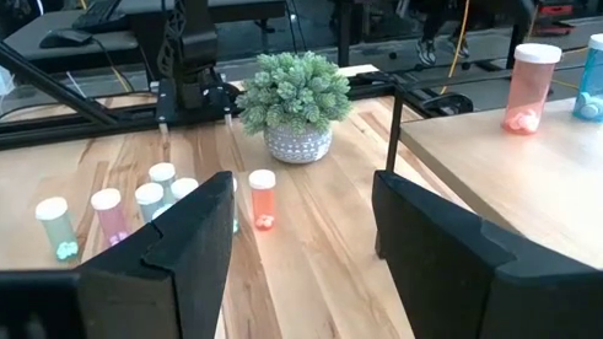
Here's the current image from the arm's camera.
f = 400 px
The pink bottle seen at [538, 57] length?
A: 10.1 centimeters B: 6.5 centimeters
B
